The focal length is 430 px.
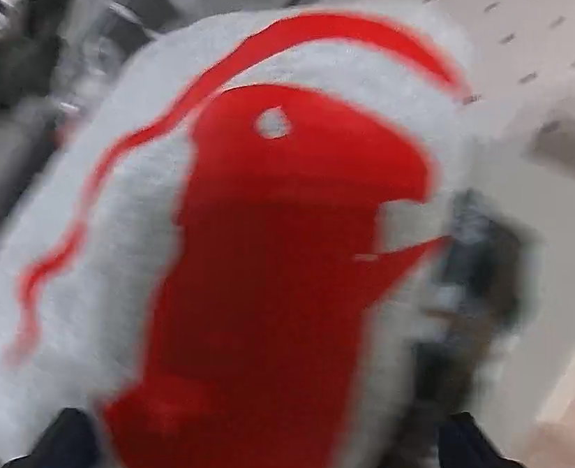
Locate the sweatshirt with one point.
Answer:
(255,260)

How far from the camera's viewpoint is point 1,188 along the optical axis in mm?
873

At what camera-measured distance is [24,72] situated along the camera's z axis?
2.815ft

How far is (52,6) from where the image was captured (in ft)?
3.583

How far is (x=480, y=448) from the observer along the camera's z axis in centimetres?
8.9

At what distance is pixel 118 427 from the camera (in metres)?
0.118
